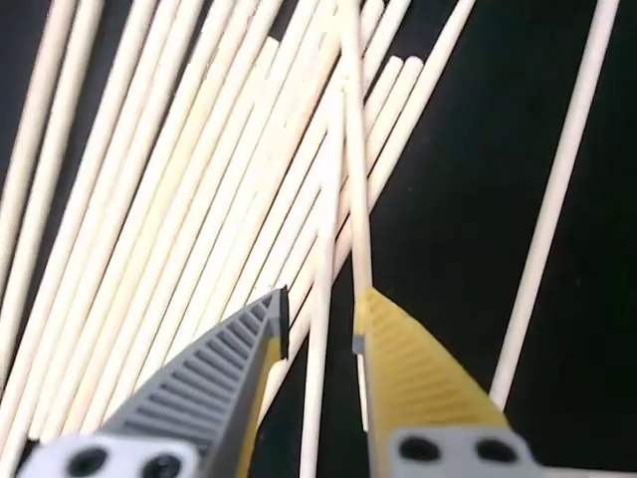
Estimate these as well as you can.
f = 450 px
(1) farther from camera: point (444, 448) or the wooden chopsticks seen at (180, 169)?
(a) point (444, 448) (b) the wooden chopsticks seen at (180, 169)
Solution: (b) the wooden chopsticks seen at (180, 169)
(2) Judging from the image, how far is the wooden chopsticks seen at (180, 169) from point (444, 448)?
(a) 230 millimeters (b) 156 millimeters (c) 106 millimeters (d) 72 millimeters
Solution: (c) 106 millimeters
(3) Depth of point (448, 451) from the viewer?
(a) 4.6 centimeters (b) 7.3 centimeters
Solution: (b) 7.3 centimeters
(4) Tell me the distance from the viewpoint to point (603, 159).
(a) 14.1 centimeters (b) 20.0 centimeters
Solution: (a) 14.1 centimeters
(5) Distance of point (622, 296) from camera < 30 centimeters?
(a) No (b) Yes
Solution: (b) Yes
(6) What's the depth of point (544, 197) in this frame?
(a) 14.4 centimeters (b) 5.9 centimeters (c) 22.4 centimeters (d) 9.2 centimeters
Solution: (a) 14.4 centimeters
